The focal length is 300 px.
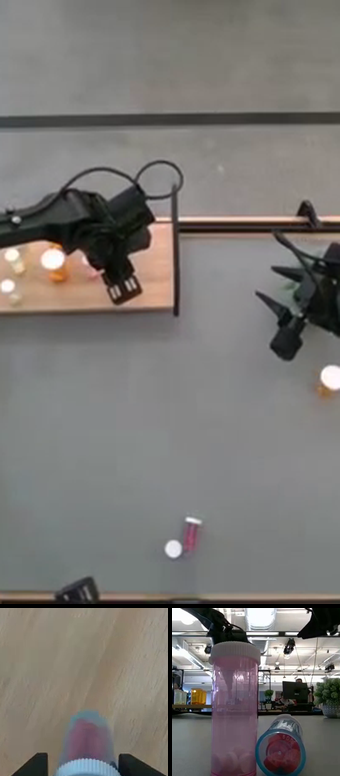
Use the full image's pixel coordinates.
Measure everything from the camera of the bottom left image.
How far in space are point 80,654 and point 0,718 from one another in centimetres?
5.7

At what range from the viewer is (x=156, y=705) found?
166 millimetres

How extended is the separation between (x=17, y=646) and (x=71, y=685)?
0.120 feet

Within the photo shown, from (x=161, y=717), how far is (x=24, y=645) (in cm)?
8.4

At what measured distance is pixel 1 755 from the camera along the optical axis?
16.9 centimetres

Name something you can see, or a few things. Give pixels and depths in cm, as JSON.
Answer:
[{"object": "shelf", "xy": [129, 645], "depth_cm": 16.5}]

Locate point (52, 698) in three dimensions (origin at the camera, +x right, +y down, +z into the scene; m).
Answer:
(-0.017, 0.004, 0.167)

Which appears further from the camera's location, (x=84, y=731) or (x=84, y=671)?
(x=84, y=671)

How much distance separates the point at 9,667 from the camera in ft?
0.547

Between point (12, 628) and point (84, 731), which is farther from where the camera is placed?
point (12, 628)

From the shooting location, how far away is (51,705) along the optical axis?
167 millimetres

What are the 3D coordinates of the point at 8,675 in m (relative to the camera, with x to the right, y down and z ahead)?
(-0.043, -0.009, 0.167)

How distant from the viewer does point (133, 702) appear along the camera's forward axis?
166mm

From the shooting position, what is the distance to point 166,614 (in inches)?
6.44

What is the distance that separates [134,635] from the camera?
0.164 metres

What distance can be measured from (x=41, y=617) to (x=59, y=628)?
11 millimetres

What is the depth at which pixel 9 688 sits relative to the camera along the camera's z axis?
16.7 cm
